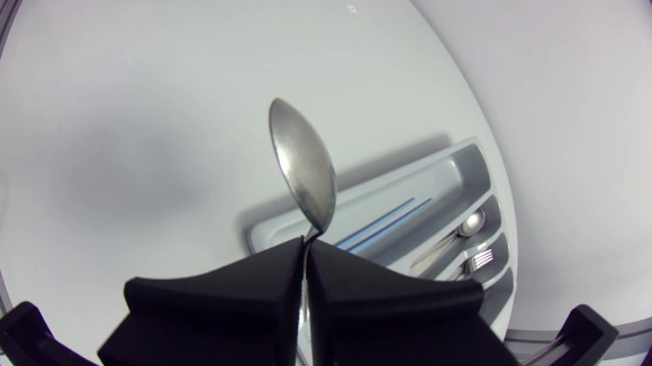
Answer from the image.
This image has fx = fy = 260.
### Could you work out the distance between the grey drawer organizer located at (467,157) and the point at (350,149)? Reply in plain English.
They're about 20.9 cm apart.

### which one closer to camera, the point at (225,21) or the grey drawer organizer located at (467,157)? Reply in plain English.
The point at (225,21) is the nearer one.

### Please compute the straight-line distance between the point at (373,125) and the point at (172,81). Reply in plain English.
~25.0 cm

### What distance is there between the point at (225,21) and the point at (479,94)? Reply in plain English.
I'd say 56.6 cm.

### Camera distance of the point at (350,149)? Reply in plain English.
The depth is 29.9 cm.

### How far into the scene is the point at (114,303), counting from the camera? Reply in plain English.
It's 14.8 cm away.

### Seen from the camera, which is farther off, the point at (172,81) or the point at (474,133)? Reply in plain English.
The point at (474,133) is the farther one.

